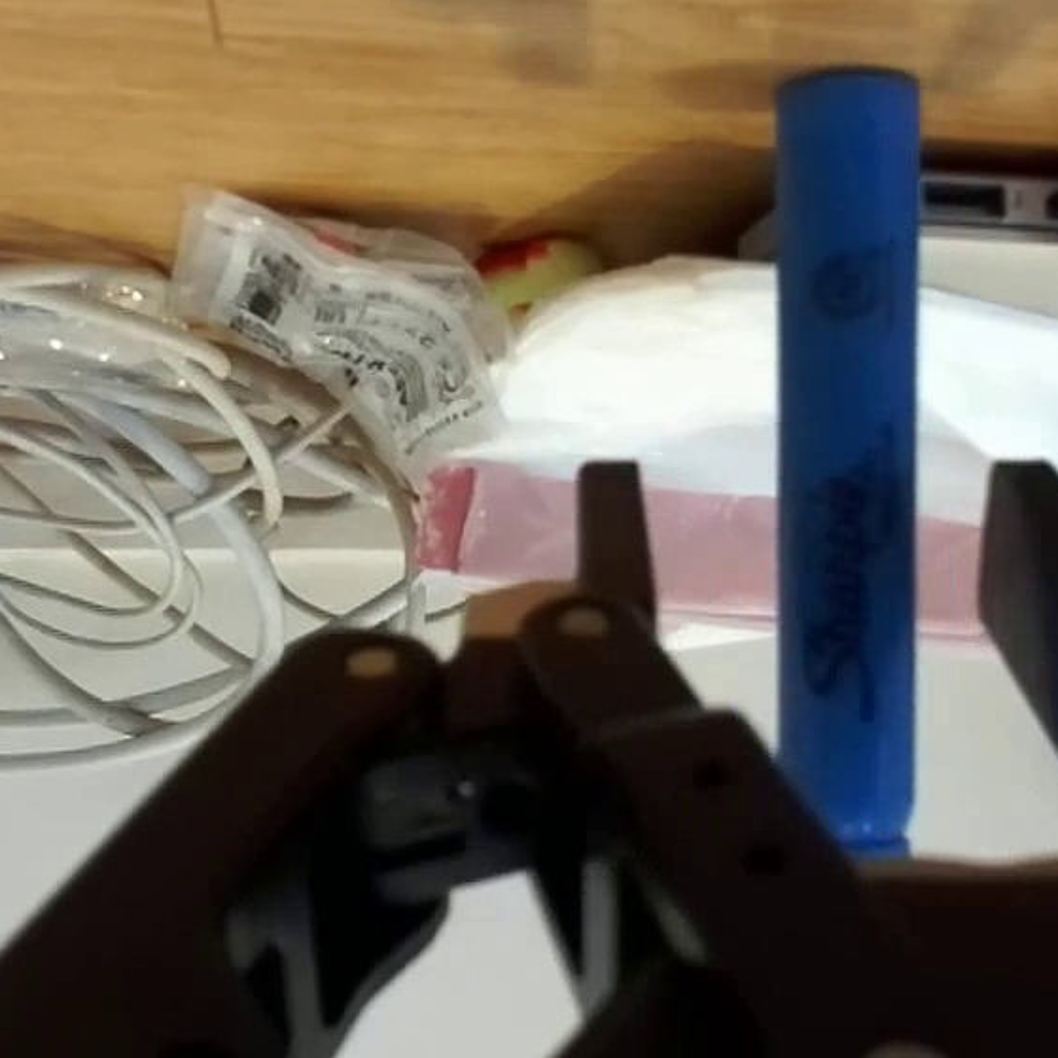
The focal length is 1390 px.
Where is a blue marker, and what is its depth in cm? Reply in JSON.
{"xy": [846, 108], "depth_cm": 16.3}
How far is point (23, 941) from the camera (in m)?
0.087
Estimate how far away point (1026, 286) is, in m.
0.217
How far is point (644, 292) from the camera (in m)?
0.206
